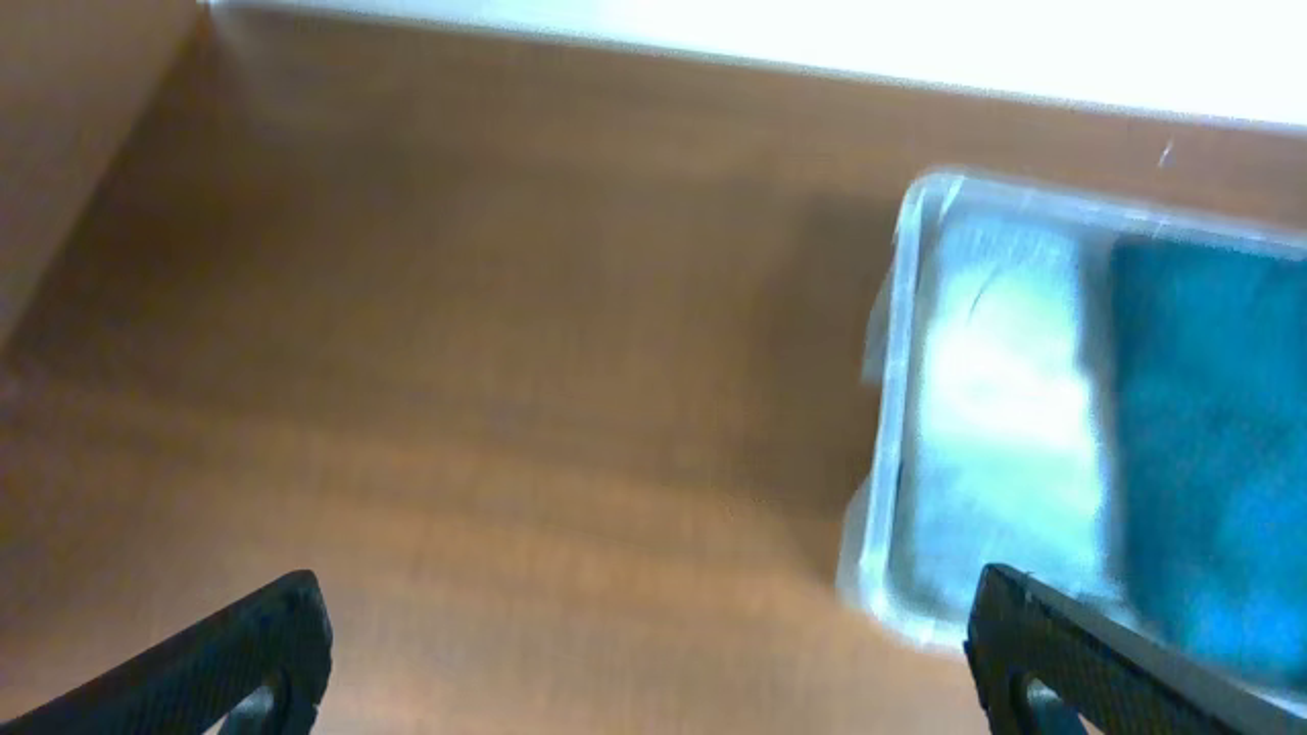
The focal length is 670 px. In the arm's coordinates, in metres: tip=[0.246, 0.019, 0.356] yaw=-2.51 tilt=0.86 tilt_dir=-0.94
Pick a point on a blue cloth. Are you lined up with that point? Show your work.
Blue cloth: pixel (1209, 305)
Spot straight below the gripper: (652, 643)
Offset right in the image ≈ 0.320 m
Offset up in the image ≈ 0.178 m
Image right, in the arm's axes = (cos(yaw), sin(yaw)) = (cos(-2.51), sin(-2.51)) = (-0.807, -0.590)
Image up, in the arm's axes = (-sin(yaw), cos(yaw)) = (0.590, -0.807)
Move = offset right × image right + offset up × image up = 0.320 × (-0.807, -0.590) + 0.178 × (0.590, -0.807) = (-0.153, -0.332) m
Goal = tip + move = (0.246, 0.019) + (-0.153, -0.332) = (0.093, -0.313) m
Distance to move = √((-0.153)² + (-0.332)²) = 0.366 m
Lined up (within 0.02 m)? 0.366 ≥ 0.02, so no
